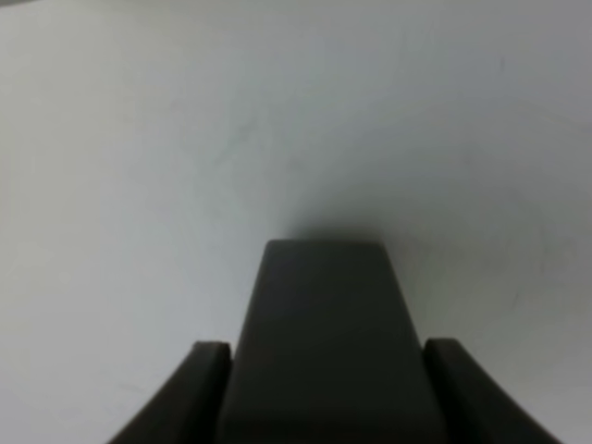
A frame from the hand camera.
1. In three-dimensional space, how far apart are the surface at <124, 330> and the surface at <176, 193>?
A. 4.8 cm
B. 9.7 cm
A
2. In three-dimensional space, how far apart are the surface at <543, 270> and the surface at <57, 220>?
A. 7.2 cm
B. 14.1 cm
B
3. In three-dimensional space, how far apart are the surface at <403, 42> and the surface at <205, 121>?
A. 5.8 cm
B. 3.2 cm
A
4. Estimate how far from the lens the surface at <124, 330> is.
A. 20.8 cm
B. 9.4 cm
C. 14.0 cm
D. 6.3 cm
A
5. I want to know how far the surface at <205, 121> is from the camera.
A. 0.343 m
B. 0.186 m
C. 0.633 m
B
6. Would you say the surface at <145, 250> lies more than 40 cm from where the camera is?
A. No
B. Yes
A
